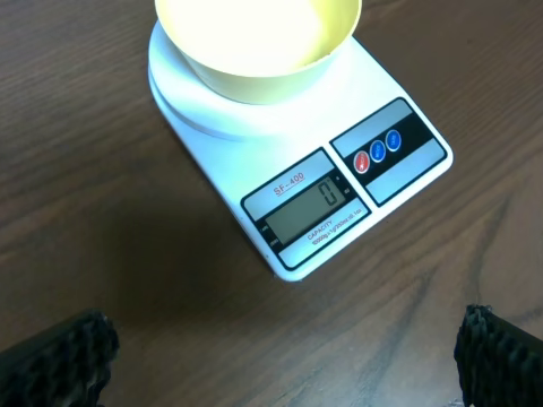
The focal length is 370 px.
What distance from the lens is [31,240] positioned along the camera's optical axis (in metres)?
0.246

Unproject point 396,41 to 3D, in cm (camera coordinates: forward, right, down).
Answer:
(30.5, 10.6, -13.8)

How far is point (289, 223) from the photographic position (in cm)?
23.2

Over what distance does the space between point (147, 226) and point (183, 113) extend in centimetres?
7.9

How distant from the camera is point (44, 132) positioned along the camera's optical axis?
27.4 centimetres

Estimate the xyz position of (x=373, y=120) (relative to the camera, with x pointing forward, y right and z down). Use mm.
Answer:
(254, 72, -58)

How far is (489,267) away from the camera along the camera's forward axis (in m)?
0.241

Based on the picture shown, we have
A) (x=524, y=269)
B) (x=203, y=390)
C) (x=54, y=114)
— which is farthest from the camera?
(x=54, y=114)

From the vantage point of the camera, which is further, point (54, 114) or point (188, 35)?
point (54, 114)

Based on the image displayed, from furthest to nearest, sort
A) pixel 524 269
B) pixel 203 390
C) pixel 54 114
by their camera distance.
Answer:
pixel 54 114
pixel 524 269
pixel 203 390

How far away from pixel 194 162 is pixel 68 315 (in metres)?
0.126

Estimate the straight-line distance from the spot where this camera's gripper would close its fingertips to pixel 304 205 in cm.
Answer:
14.5

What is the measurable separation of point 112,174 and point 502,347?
25.1 cm

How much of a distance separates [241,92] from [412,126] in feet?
0.407

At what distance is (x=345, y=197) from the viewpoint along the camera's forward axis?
23.9 cm

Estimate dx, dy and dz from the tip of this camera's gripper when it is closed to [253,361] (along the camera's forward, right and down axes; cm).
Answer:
(12.6, -1.4, 6.1)

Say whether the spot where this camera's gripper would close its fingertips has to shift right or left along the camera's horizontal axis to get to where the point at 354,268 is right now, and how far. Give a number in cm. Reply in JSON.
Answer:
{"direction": "right", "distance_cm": 5.1}

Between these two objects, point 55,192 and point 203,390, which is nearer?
point 203,390

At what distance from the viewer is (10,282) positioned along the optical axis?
23.7cm

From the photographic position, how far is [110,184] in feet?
0.852

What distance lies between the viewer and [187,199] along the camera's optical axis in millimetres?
256

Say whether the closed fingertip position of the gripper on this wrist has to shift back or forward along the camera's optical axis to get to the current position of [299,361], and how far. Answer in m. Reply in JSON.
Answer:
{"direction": "forward", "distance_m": 0.126}

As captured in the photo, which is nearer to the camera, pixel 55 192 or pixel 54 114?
pixel 55 192

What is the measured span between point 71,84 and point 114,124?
52 millimetres

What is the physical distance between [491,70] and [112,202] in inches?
12.40

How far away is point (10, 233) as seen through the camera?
248 mm

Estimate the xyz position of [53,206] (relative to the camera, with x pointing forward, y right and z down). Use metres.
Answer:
(0.254, -0.147, 0.002)
